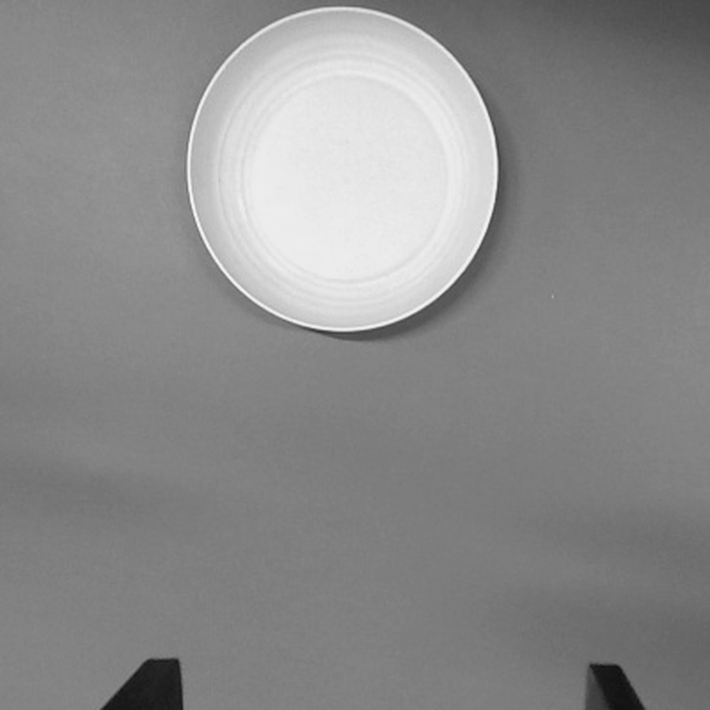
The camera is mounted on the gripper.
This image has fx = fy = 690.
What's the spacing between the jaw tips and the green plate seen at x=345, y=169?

Approximately 44.0 centimetres.

